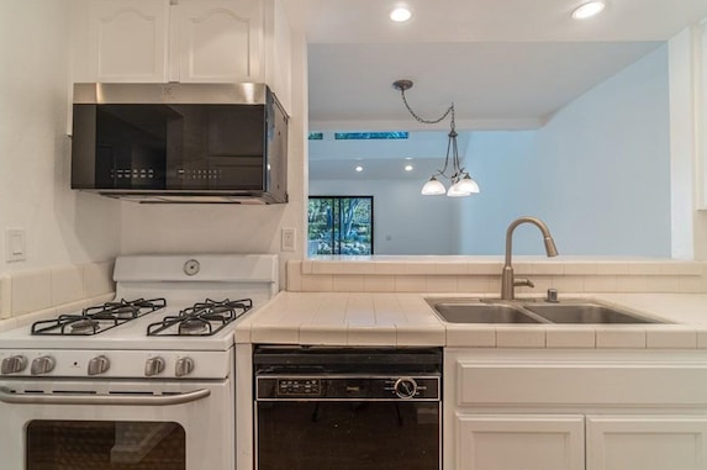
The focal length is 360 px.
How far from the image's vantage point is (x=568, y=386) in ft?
3.52

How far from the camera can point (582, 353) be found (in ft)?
3.56

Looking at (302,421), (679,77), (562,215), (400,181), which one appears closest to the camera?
(302,421)

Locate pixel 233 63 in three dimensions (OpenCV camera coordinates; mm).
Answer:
(-456, -656, 1378)

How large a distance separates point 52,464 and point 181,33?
4.84 feet

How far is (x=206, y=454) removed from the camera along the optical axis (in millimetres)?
1043

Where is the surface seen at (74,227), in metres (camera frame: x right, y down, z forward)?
(-1.10, -0.03, 1.45)

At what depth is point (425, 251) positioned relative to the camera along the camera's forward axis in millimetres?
9055

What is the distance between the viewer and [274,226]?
1.71 m

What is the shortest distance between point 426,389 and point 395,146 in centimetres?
619

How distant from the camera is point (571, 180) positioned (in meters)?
3.49

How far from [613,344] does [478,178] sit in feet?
20.5

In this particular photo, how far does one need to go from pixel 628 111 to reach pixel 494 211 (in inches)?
130

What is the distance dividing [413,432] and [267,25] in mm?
1526

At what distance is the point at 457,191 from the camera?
3870 millimetres

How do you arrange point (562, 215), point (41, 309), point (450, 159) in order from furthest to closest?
point (450, 159) → point (562, 215) → point (41, 309)

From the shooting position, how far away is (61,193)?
1.38 metres

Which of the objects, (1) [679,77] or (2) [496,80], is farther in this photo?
(2) [496,80]

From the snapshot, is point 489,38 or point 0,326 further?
point 489,38

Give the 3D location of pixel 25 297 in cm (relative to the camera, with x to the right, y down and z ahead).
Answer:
(-109, 21, 123)

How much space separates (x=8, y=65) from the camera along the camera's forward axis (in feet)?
3.86

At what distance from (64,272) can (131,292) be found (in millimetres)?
274

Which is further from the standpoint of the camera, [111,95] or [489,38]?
[489,38]
